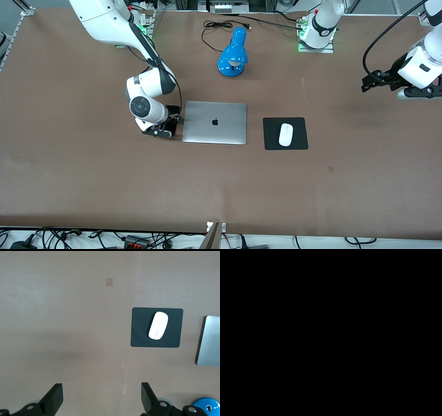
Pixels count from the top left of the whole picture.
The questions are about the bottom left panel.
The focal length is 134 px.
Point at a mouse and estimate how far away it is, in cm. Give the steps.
Pixel: (158, 325)
Endpoints: (154, 339), (163, 312)
Size in pixels = sqrt((163 - 154)^2 + (339 - 312)^2) = 28 px
Real size: about 11.1 cm
Depth = focal length * real size / size in pixels = 134 * 11.1 / 28 = 53.1 cm
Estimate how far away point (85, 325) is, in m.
0.55
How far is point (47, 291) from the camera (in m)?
0.52
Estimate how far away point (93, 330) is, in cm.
54.8
